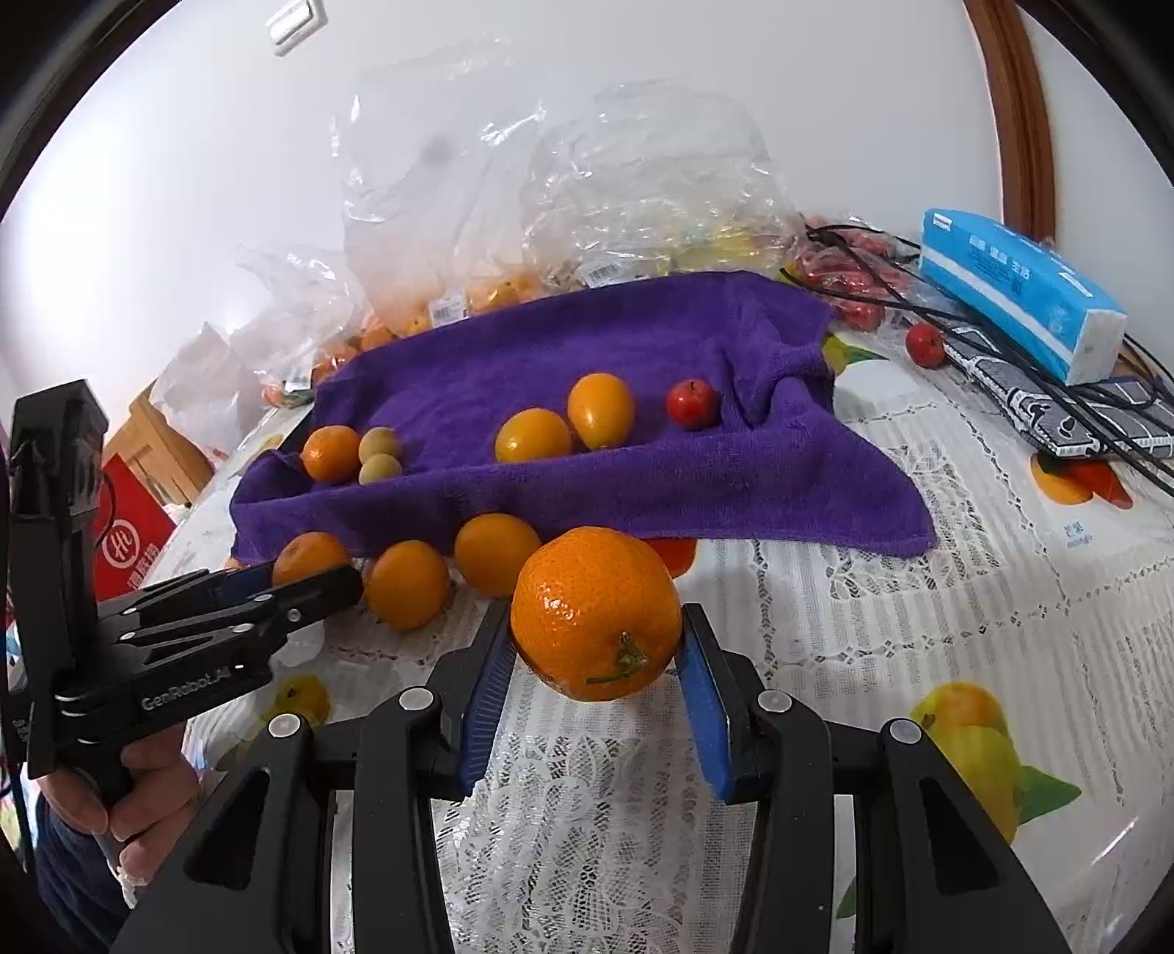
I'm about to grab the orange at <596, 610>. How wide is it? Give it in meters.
Approximately 0.039m.

